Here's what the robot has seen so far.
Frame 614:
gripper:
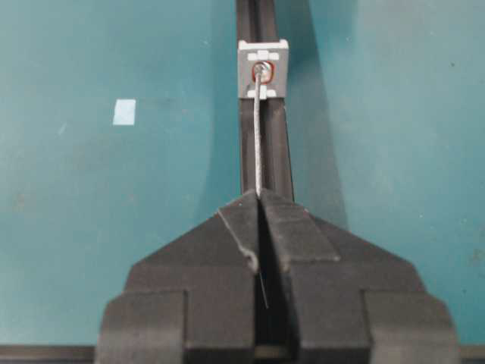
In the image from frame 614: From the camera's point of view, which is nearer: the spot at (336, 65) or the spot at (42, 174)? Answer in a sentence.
Comparing how far the spot at (336, 65) and the spot at (42, 174) are from the camera, the nearer is the spot at (42, 174).

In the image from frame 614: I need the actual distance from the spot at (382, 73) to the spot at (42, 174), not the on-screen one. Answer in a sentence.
As the crow flies, the spot at (382, 73) to the spot at (42, 174) is 188 millimeters.

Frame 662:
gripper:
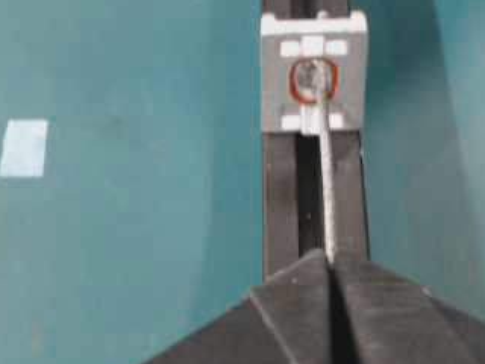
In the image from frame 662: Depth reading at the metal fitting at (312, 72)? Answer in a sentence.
The camera sees the metal fitting at (312, 72) at a depth of 184 millimeters.

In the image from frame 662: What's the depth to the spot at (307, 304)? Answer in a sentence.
Measured from the camera, the spot at (307, 304) is 117 millimeters away.

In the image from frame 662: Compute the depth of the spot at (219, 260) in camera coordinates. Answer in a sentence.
The camera sees the spot at (219, 260) at a depth of 225 millimeters.

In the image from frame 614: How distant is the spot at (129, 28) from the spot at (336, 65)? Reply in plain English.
Straight-line distance, the spot at (336, 65) to the spot at (129, 28): 125 millimeters.

